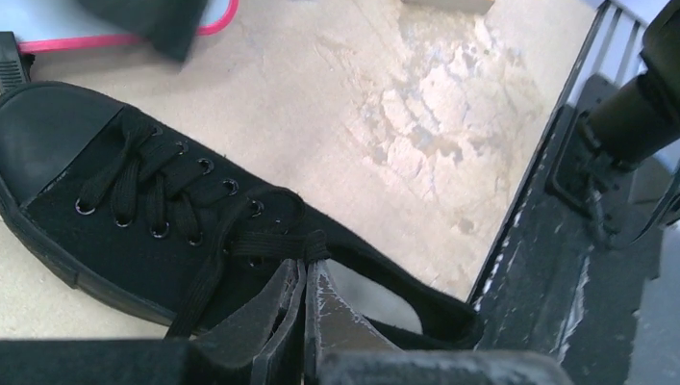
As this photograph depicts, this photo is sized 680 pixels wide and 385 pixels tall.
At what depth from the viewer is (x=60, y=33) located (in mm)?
216

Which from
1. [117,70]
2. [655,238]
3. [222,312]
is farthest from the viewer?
[655,238]

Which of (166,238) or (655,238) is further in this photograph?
(655,238)

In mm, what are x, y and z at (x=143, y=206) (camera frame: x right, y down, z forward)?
(-88, 6, 183)

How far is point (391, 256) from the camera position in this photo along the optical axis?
266 mm

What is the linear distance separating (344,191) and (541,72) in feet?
0.94

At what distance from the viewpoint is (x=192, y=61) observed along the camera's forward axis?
28.5 cm

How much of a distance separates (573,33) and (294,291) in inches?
21.27

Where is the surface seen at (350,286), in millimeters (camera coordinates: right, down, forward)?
(5, 45, 197)

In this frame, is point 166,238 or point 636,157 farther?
point 636,157

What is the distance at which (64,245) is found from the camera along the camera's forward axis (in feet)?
0.57

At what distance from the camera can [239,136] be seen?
27.0 cm

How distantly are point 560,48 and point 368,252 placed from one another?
1.377 ft

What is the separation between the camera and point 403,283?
0.18m

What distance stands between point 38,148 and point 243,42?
6.76 inches

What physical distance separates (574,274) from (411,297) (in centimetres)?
18.8

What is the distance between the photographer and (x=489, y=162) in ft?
1.12

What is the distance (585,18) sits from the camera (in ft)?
1.76

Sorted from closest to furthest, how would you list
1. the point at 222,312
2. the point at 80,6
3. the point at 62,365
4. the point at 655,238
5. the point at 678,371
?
the point at 62,365
the point at 222,312
the point at 80,6
the point at 678,371
the point at 655,238

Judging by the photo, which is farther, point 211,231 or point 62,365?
point 211,231

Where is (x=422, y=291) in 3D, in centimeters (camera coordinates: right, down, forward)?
(3.6, 4.3, 18.1)

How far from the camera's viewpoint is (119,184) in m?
0.18

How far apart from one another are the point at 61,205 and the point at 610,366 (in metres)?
0.34
